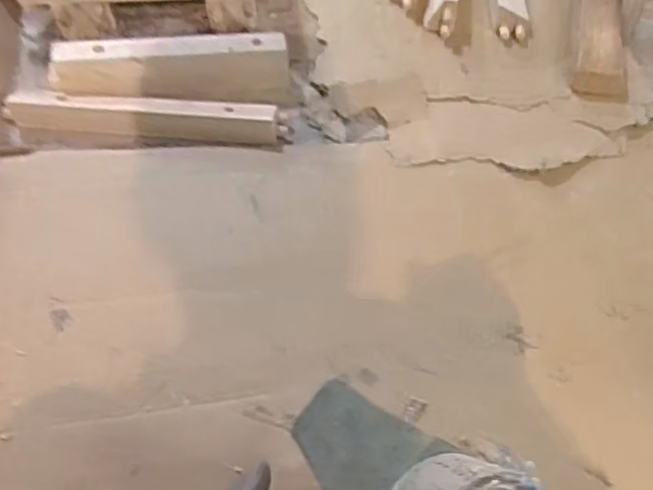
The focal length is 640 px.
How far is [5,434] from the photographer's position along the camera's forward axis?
50.4 cm

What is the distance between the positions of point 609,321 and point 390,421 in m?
0.333

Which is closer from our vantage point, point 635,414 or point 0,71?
point 635,414

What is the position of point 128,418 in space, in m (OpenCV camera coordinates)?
(-0.153, 0.138, 0.514)

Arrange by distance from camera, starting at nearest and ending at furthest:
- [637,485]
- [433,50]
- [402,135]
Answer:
[637,485], [402,135], [433,50]

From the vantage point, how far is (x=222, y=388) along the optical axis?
1.724 ft

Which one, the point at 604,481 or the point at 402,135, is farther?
the point at 402,135

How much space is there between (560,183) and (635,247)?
0.097 metres

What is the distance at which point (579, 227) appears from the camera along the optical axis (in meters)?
0.612

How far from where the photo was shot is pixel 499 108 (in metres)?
0.705

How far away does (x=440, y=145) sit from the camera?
26.61 inches

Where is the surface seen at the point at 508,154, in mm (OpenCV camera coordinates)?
(188, -89, 660)

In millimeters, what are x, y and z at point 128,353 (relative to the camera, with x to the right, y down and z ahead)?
(-159, 92, 545)

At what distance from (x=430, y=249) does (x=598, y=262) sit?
6.39 inches

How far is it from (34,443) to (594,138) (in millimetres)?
593

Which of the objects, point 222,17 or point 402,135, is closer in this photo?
point 402,135

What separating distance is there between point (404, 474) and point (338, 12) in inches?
24.08

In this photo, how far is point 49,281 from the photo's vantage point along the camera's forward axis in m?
0.583

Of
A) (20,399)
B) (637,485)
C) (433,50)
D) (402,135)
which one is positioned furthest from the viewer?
(433,50)

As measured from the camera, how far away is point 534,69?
74.0 cm

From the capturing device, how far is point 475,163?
65.7 cm

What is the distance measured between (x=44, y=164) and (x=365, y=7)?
1.296 feet

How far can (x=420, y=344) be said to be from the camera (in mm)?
535
